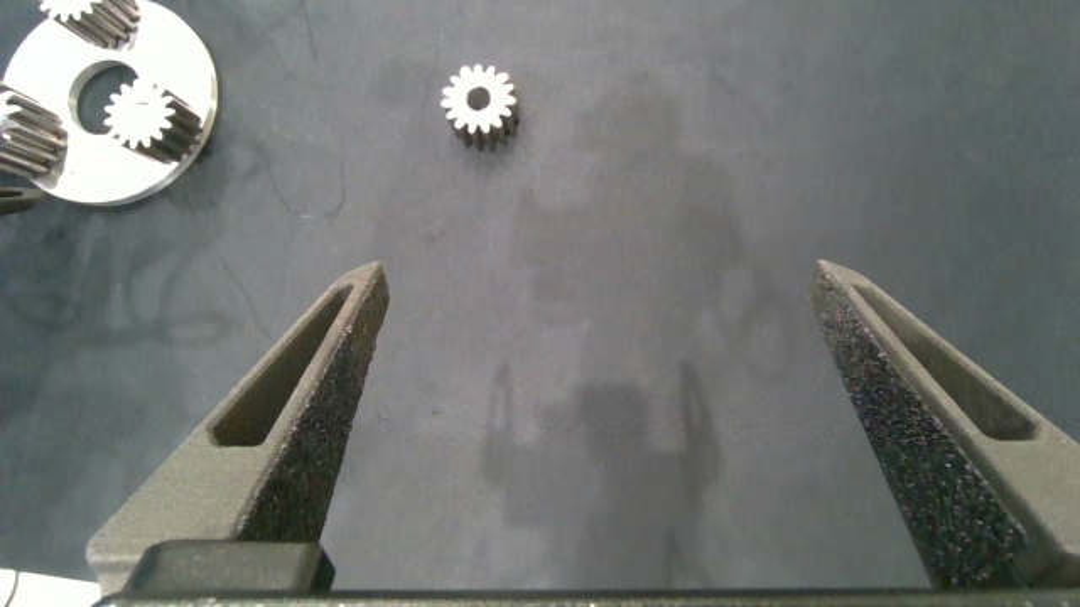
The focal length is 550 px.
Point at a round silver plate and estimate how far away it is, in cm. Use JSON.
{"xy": [103, 176], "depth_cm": 34.1}
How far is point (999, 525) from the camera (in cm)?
7.1
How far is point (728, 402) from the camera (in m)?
0.308
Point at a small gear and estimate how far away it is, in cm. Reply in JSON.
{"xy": [478, 95], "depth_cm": 31.8}
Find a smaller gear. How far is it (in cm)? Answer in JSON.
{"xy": [31, 132], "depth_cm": 32.6}
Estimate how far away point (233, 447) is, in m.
0.076
